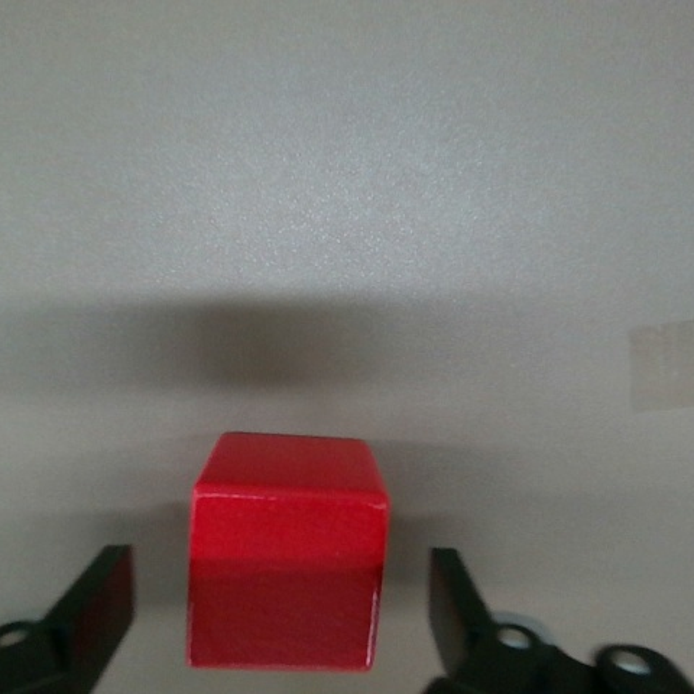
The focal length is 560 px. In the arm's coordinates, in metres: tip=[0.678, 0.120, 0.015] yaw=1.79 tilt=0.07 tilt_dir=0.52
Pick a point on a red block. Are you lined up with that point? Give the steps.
Red block: pixel (289, 548)
Going straight down, the gripper lands at: (281, 565)
Error right in the image ≈ 0.003 m
Error up in the image ≈ 0.016 m
Image right, in the arm's axes = (cos(yaw), sin(yaw)) = (cos(1.79), sin(1.79)) = (-0.217, 0.976)
Image up, in the arm's axes = (-sin(yaw), cos(yaw)) = (-0.976, -0.217)
Move = error right · image right + error up · image up = 0.003 · (-0.217, 0.976) + 0.016 · (-0.976, -0.217) = (-0.016, -0.001) m
New position = tip + move = (0.678, 0.120) + (-0.016, -0.001) = (0.662, 0.119) m
Length of the move = √((-0.016)² + (-0.001)²) = 0.016 m
Lined up (within 0.02 m)? 0.016 < 0.02, so yes
